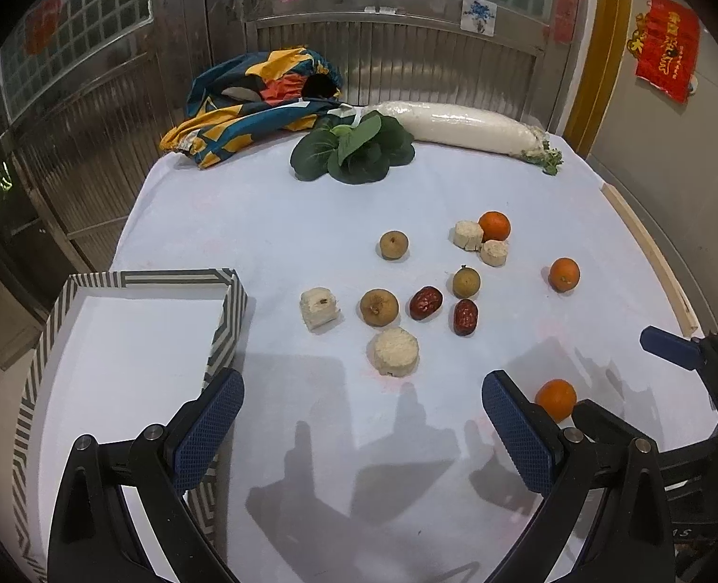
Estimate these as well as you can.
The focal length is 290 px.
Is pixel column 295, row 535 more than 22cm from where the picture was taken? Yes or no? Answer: No
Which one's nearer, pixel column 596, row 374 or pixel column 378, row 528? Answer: pixel column 378, row 528
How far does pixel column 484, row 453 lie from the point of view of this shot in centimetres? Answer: 15.9
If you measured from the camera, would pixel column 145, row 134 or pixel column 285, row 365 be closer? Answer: pixel column 285, row 365
